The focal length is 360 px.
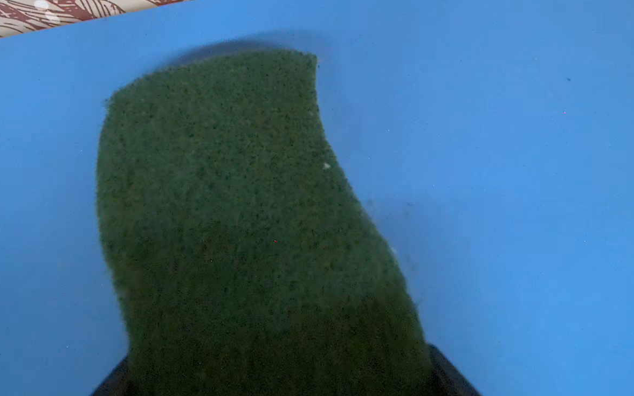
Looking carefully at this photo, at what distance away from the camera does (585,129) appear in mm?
132

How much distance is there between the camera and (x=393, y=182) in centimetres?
12.3

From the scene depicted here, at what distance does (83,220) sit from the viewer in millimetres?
114

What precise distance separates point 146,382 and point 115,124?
6.6 cm

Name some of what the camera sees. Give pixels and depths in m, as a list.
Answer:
- wavy green scourer (229,186): 0.092 m

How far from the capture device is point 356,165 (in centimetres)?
12.4

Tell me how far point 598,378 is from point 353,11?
13.3 centimetres

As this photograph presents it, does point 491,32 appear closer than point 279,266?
No

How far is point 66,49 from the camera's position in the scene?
13.4 cm

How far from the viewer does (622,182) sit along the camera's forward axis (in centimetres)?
12.6

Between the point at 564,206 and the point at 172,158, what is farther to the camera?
the point at 564,206

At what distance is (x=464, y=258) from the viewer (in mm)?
117

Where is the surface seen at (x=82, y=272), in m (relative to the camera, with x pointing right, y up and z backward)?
(-0.073, -0.022, -0.109)

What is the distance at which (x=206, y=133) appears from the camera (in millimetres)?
97

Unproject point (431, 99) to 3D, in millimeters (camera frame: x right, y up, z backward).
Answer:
(40, 34, -133)

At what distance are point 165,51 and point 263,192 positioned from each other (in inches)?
3.27

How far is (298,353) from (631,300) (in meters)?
0.097

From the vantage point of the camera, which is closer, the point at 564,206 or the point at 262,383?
the point at 262,383
